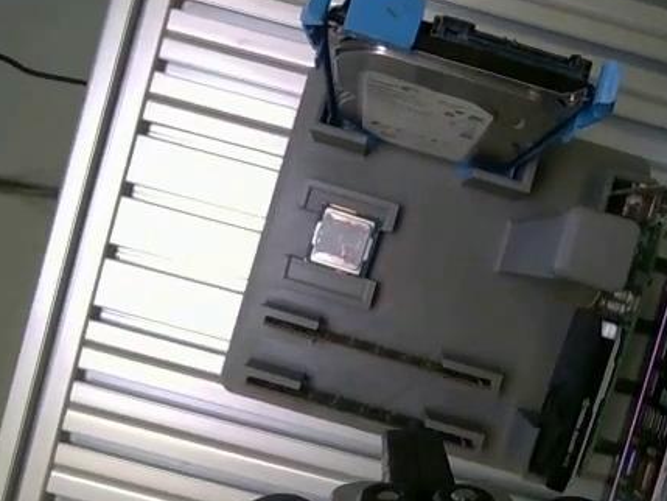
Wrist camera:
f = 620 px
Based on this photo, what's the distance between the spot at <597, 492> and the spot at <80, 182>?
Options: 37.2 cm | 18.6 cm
37.2 cm
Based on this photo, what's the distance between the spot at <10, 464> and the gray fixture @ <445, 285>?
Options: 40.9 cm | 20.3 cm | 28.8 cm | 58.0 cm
28.8 cm
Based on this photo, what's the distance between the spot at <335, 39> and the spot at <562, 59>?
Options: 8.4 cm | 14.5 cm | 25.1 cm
8.4 cm
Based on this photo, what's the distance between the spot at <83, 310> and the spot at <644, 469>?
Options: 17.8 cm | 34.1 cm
34.1 cm
